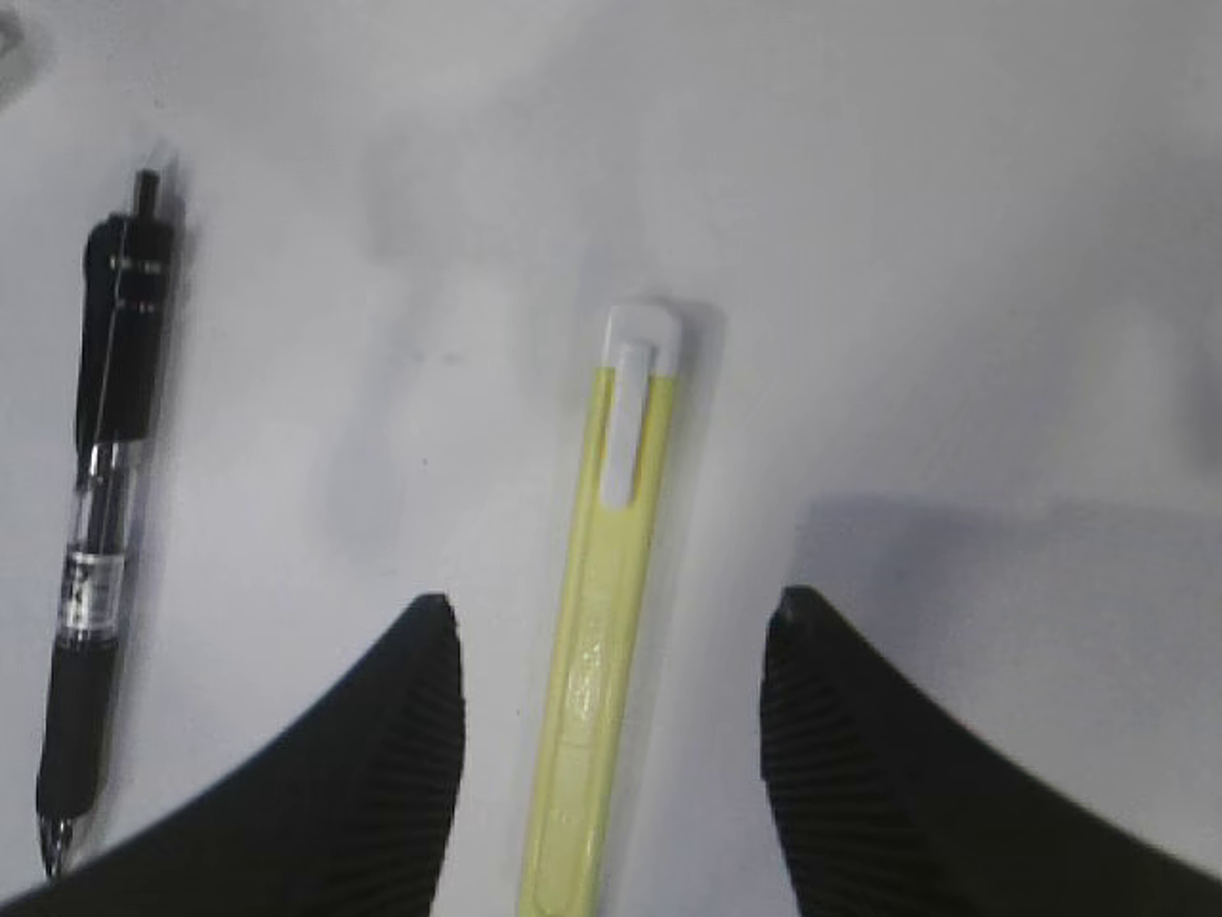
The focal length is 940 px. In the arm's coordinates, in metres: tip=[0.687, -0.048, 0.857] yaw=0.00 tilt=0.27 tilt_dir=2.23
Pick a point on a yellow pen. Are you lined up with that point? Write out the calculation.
Yellow pen: pixel (634, 381)
Where the gripper would land: (648, 497)
Gap right in the picture ≈ -0.003 m
Gap up in the picture ≈ 0.021 m
Picture right, in the arm's axes = (cos(yaw), sin(yaw)) = (cos(0.00), sin(0.00)) = (1.000, 0.000)
Picture up, in the arm's axes = (-sin(yaw), cos(yaw)) = (0.000, 1.000)
Move = gap right · picture right + gap up · picture up = -0.003 · (1.000, 0.000) + 0.021 · (0.000, 1.000) = (-0.003, 0.021) m
Goal = tip + move = (0.687, -0.048) + (-0.003, 0.021) = (0.684, -0.027) m
Distance to move = √((-0.003)² + 0.021²) = 0.021 m
Lined up (within 0.02 m)? 0.021 ≥ 0.02, so no
